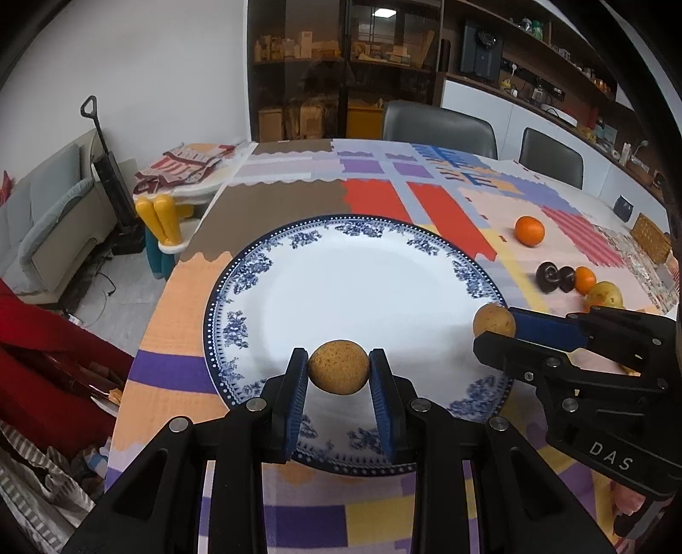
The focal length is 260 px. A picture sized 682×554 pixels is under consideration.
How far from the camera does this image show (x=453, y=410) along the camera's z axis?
4.85 inches

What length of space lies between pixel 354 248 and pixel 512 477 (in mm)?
204

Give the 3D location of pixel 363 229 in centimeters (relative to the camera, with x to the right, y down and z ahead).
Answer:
(2.4, -5.6, 23.7)

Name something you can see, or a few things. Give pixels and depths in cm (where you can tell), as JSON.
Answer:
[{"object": "plate", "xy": [362, 294], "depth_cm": 18.9}, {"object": "yellow fruit", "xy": [605, 294]}]

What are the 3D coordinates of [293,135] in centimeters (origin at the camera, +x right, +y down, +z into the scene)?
(-21.9, -75.7, 111.6)

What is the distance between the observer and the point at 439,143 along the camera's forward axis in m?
0.575

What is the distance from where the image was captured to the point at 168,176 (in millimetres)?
917

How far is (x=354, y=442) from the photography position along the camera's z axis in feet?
0.362

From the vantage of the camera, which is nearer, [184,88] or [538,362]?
[538,362]

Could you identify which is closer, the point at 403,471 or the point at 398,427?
the point at 398,427

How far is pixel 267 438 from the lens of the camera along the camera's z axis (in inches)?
2.71

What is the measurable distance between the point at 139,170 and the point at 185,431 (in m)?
1.916

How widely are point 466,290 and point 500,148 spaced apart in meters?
1.270

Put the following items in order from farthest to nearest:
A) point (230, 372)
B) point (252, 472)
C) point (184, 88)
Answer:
1. point (184, 88)
2. point (230, 372)
3. point (252, 472)

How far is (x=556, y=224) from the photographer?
327mm

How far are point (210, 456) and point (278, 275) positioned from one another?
0.148 m

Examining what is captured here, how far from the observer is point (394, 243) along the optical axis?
22.9cm

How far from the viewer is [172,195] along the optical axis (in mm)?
879
